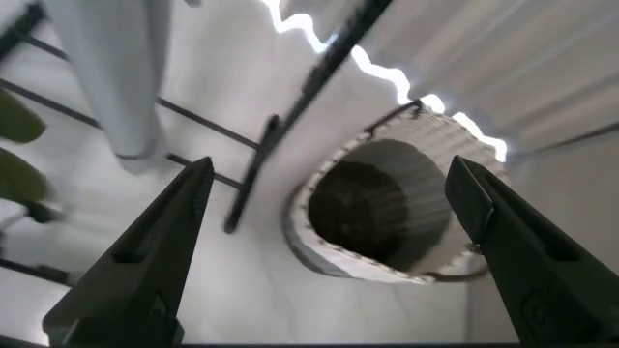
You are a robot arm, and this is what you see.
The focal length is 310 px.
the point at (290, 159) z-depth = 1.04 m
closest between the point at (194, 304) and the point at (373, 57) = The point at (194, 304)
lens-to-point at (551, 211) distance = 1.05 m
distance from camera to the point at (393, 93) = 1.31 m
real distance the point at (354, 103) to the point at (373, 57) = 0.21 m
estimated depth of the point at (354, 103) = 1.22 m
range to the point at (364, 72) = 1.28 m
